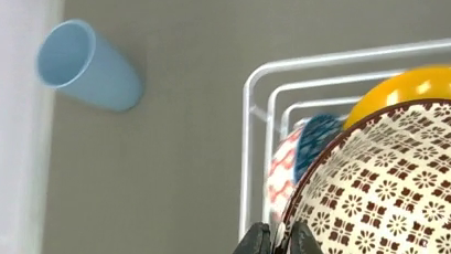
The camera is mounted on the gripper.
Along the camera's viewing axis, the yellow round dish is 31.5 cm out.
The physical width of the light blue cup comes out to 7.3 cm.
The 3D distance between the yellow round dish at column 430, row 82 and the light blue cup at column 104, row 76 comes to 34.2 cm.
